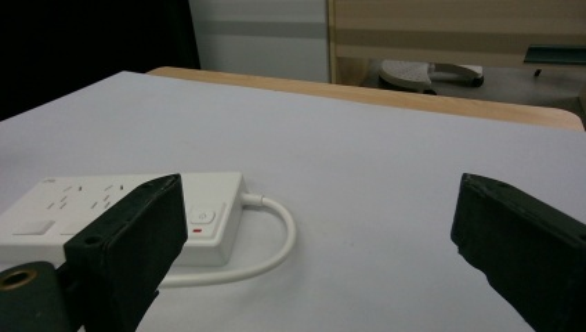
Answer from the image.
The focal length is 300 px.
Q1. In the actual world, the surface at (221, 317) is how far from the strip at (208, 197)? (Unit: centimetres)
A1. Approx. 9.9 centimetres.

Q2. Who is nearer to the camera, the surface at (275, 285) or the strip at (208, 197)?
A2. The surface at (275, 285).

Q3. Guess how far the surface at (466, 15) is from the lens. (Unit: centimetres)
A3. Approx. 121.1 centimetres.

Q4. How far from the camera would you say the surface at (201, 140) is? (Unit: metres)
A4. Approx. 0.387 metres.

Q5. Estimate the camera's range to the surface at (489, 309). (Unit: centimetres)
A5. Approx. 18.3 centimetres.

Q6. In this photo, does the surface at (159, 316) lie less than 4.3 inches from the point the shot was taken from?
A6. Nope.

